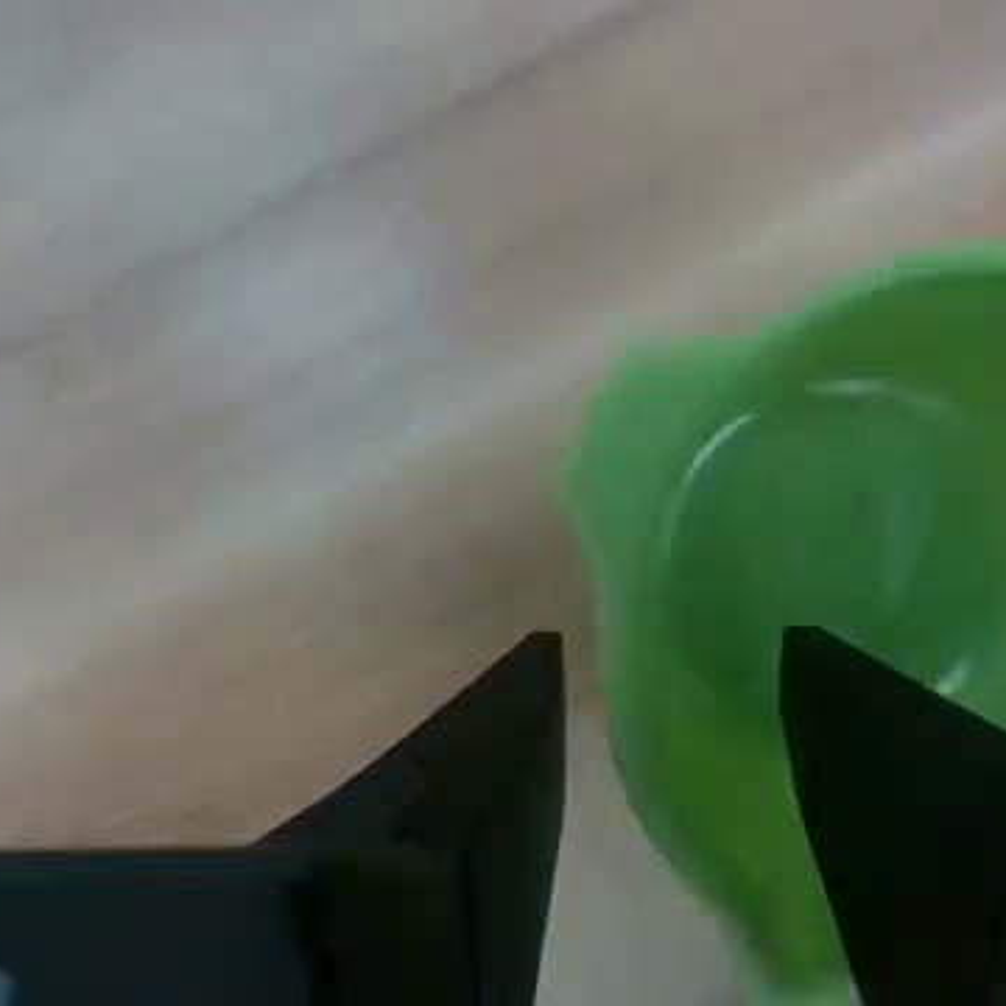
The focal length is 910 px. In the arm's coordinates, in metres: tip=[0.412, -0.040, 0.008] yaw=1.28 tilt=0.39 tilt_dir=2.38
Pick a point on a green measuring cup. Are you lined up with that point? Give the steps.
Green measuring cup: pixel (1001, 532)
Where the gripper would land: (652, 657)
Error right in the picture ≈ 0.050 m
Error up in the picture ≈ 0.016 m
Picture right, in the arm's axes = (cos(yaw), sin(yaw)) = (cos(1.28), sin(1.28)) = (0.287, 0.958)
Picture up, in the arm's axes = (-sin(yaw), cos(yaw)) = (-0.958, 0.287)
Move = error right · picture right + error up · picture up = 0.050 · (0.287, 0.958) + 0.016 · (-0.958, 0.287) = (-0.001, 0.052) m
Target = tip + move = (0.412, -0.040) + (-0.001, 0.052) = (0.411, 0.012) m
Length of the move = √((-0.001)² + 0.052²) = 0.052 m
Lined up (within 0.02 m)? 0.052 ≥ 0.02, so no
